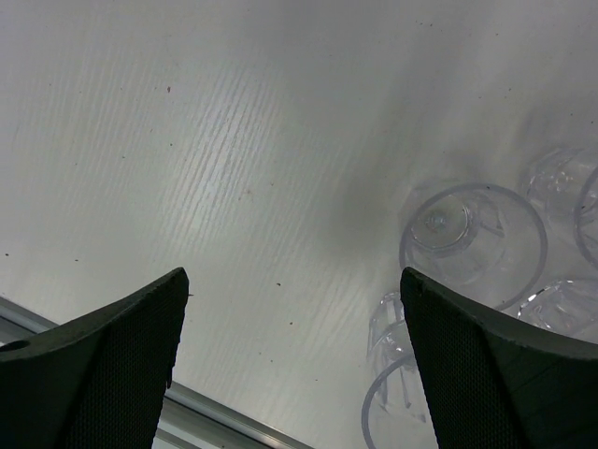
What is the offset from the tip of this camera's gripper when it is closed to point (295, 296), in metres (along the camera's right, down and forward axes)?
(0.001, 0.029, 0.108)

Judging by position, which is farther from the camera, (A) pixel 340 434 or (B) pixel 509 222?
(A) pixel 340 434

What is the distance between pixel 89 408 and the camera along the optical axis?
3.08 inches

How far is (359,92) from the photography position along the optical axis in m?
0.218

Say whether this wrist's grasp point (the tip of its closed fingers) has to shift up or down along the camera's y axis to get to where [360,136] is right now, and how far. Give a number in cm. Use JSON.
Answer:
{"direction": "up", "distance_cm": 7.6}

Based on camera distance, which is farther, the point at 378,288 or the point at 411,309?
the point at 378,288

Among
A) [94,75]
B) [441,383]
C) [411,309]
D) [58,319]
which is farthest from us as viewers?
[58,319]

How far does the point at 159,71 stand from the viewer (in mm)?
231

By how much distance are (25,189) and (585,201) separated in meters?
0.374

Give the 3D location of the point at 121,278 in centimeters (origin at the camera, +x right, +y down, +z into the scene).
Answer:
(-13.1, 3.9, 27.2)

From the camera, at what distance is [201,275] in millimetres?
263

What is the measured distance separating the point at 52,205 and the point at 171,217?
0.302 ft

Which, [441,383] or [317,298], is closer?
[441,383]

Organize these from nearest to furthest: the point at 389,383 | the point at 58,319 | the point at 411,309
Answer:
the point at 411,309 → the point at 389,383 → the point at 58,319

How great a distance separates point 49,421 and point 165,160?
20.0 centimetres

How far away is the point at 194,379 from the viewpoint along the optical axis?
287mm

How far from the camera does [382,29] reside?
20.8cm

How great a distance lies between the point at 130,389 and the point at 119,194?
0.621 feet

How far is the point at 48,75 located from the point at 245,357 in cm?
23.9

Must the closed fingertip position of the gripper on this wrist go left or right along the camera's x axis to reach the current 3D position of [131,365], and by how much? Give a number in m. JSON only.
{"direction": "left", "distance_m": 0.043}

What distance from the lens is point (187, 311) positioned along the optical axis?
272 millimetres

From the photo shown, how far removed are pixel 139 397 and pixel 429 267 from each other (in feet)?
0.625

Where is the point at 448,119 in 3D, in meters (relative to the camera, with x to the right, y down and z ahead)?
(0.089, -0.063, 0.215)

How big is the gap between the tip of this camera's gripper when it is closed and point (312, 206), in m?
0.097

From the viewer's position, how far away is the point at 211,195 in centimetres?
24.7

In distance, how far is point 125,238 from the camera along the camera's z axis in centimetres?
26.3

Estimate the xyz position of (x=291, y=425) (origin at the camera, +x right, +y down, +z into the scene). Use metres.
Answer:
(-0.005, 0.157, 0.286)
